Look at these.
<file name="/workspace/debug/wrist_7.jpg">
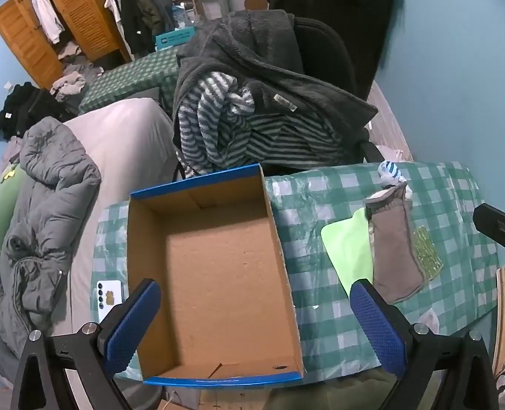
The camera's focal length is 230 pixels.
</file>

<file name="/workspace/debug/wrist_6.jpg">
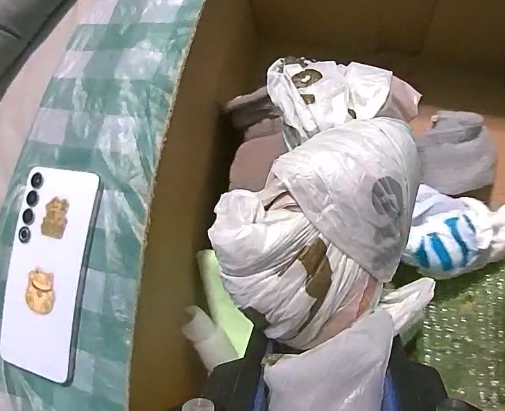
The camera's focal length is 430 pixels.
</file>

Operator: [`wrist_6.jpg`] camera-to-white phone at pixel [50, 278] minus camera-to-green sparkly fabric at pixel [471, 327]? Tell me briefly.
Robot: About 2.6 inches further away.
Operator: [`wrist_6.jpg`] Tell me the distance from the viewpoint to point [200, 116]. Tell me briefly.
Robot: 8.8 inches, roughly.
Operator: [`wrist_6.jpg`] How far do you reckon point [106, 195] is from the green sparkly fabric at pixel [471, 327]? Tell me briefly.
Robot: Approximately 10.6 inches.
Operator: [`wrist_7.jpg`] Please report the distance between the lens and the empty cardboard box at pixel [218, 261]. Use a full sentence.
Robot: The camera is 15.4 inches from the empty cardboard box at pixel [218, 261].
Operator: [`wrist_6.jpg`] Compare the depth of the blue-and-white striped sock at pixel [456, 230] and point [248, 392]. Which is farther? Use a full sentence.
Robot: The farther one is the blue-and-white striped sock at pixel [456, 230].
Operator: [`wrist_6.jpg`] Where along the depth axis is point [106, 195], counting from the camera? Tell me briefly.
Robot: 12.1 inches.
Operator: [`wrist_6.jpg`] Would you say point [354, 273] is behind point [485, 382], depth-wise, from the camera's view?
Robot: Nope
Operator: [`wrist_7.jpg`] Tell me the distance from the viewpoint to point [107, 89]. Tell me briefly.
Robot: Around 50.8 inches.
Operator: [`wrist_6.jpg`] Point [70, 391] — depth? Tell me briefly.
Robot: Looks like 10.9 inches.
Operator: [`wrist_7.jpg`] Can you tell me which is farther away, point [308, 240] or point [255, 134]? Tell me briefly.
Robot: Point [255, 134] is farther.
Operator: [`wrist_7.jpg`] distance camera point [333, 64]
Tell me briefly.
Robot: 17.6 inches.
